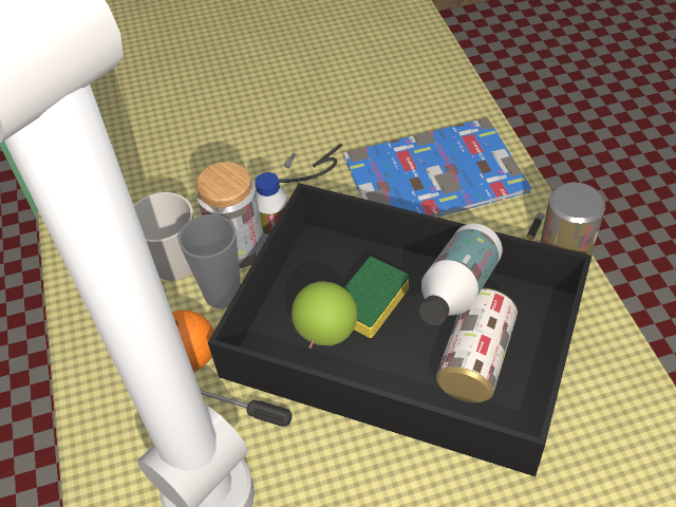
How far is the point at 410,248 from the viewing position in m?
1.092

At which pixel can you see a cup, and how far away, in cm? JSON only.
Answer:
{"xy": [217, 267], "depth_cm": 98.4}

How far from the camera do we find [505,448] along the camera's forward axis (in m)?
0.869

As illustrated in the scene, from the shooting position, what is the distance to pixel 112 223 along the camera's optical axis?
0.528 meters

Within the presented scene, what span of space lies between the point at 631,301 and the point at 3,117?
1.724 m

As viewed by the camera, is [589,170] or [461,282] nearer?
[461,282]

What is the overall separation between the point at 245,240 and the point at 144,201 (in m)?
0.136

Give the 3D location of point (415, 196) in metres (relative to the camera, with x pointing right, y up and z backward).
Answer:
(0.107, 0.078, -1.148)

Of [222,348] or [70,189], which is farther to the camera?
[222,348]

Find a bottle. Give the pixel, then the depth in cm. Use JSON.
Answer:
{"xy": [459, 273], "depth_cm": 90.7}

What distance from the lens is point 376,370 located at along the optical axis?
98.5 cm

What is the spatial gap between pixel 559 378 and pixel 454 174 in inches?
15.18

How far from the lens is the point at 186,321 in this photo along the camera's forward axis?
965 millimetres

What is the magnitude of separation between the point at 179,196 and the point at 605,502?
0.614 metres

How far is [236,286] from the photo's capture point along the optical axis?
1.039m

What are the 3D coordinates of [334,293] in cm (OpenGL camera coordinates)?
(-0.4, -4.5, -94.7)

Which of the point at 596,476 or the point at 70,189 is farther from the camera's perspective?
the point at 596,476

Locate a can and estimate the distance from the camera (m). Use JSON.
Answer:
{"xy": [574, 218], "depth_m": 0.962}

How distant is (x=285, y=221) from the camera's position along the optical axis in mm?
1058

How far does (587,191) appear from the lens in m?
0.986
